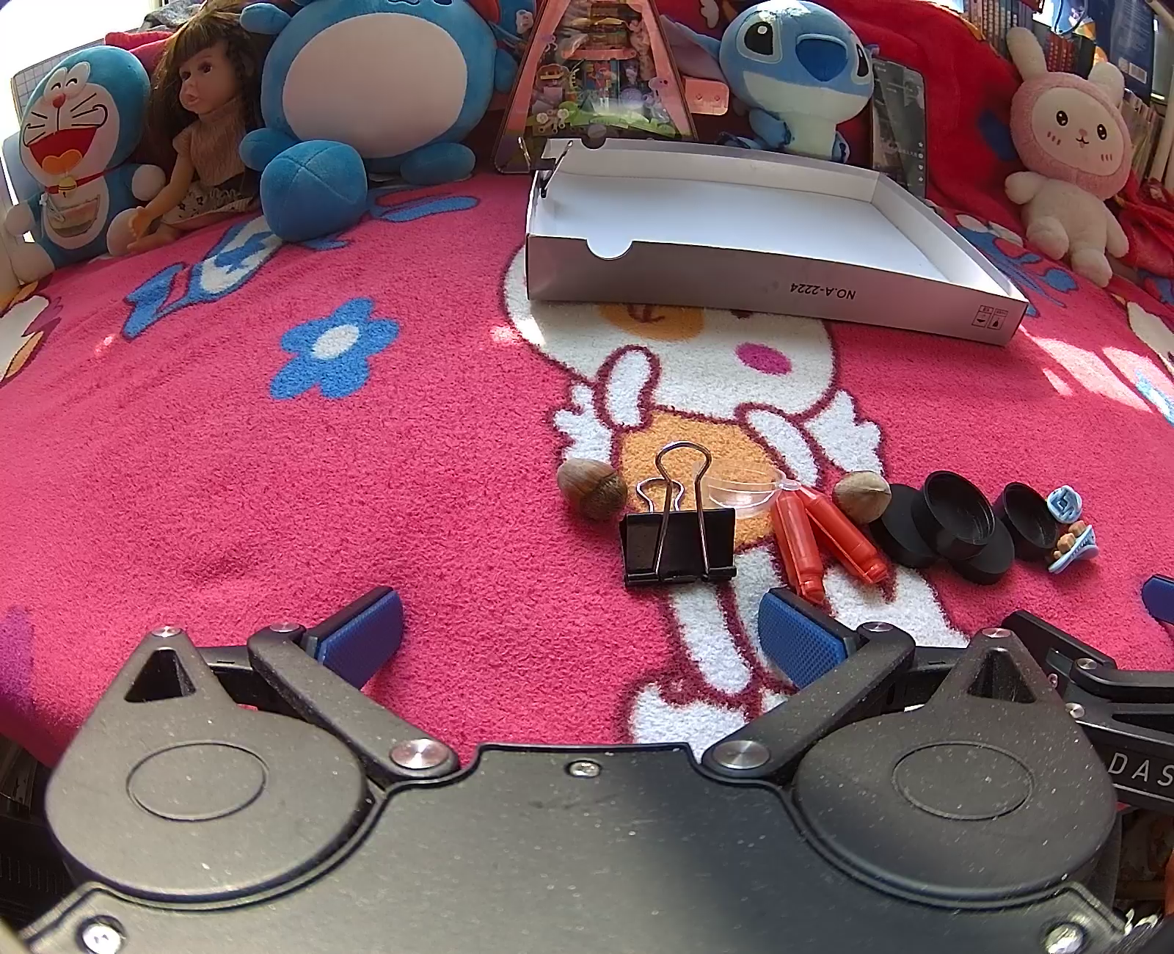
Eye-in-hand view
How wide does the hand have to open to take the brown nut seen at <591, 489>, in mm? Roughly 22 mm.
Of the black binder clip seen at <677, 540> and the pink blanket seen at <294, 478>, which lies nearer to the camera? The black binder clip.
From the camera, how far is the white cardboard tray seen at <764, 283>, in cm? Roughly 24.7 cm.
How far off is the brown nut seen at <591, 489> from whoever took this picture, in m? Roughly 0.163 m.
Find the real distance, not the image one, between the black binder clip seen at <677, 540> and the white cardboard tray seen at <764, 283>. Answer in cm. Roughly 15.5 cm.
